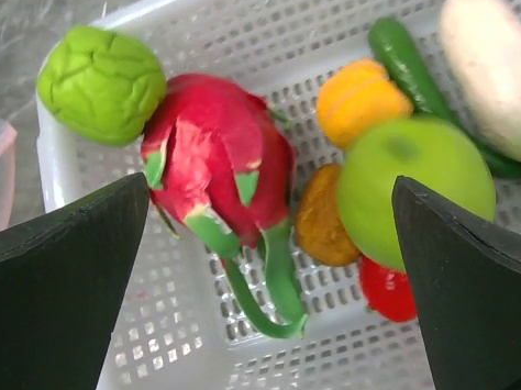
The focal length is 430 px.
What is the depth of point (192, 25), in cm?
27.8
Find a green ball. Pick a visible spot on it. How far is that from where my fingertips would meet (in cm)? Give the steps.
Where the fingertips would meet: at (267, 187), depth ≈ 14.9 cm
Green ball: at (102, 84), depth ≈ 23.1 cm
Ahead = object depth - fingertip depth = 23.1 - 14.9 = 8.2 cm
Right of the fingertips ≈ -9.1 cm
Down from the fingertips ≈ -4.5 cm
Total distance = sqrt(ahead^2 + right^2 + down^2) = sqrt(8.2^2 + (-9.1)^2 + (-4.5)^2) = 13.0 cm
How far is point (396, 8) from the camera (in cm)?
32.4
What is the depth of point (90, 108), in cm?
23.3
